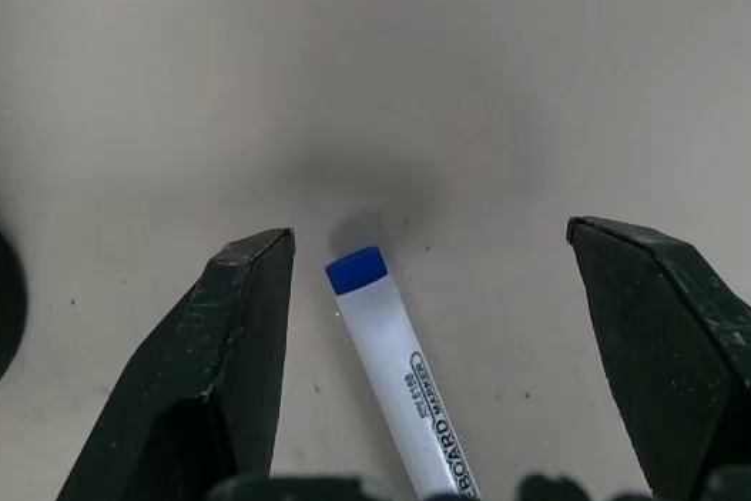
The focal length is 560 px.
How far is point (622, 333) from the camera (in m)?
0.085
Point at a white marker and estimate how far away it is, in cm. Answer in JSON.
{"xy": [366, 291], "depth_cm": 13.2}
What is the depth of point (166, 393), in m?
0.061
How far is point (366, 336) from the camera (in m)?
0.132
